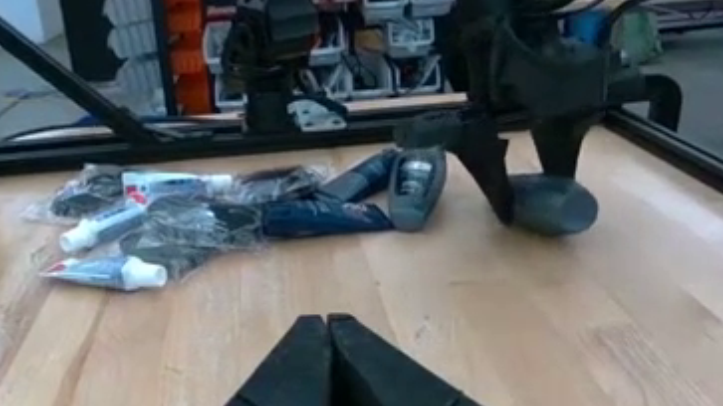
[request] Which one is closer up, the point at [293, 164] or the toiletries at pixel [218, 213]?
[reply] the toiletries at pixel [218, 213]
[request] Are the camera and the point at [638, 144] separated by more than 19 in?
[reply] Yes.
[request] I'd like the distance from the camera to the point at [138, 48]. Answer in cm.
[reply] Estimated at 270.8 cm.
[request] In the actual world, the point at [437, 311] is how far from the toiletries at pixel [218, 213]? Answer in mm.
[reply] Roughly 214 mm.
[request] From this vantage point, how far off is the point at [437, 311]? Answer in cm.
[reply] 41.5 cm.
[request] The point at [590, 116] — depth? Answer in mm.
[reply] It's 496 mm away.
